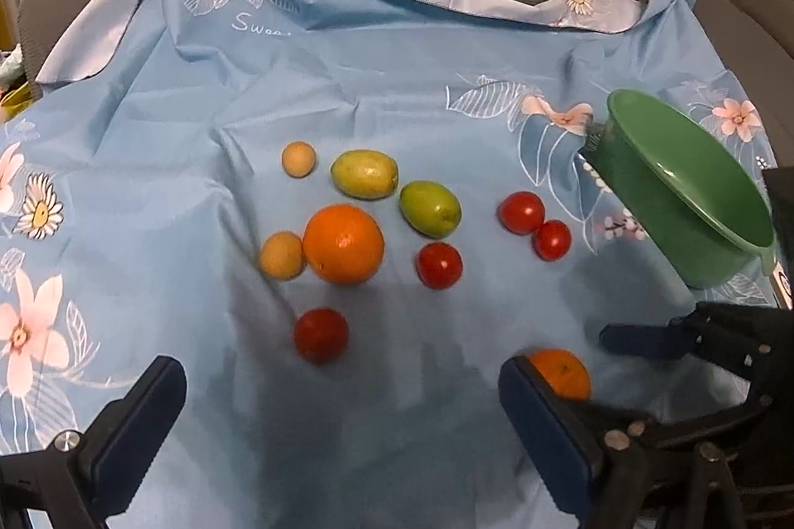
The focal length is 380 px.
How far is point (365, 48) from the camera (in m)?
0.422
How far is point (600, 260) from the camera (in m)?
0.236
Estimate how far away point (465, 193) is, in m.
0.273
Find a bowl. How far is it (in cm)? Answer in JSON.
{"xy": [637, 148], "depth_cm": 20.5}
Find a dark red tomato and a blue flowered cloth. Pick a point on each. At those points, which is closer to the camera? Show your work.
Dark red tomato: at (438, 262), depth ≈ 21.0 cm
Blue flowered cloth: at (365, 499), depth ≈ 13.7 cm
Comparison: 13.7 < 21.0
Closer to the camera: blue flowered cloth
